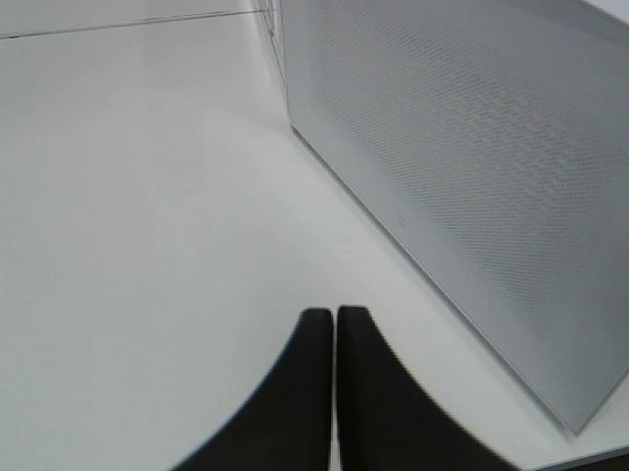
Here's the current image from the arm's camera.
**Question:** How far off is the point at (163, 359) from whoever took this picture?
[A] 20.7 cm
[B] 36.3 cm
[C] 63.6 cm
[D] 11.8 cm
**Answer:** [B] 36.3 cm

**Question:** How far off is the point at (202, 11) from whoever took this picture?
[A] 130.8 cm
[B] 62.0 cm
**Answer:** [B] 62.0 cm

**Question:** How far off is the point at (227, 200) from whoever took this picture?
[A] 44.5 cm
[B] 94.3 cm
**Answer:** [A] 44.5 cm

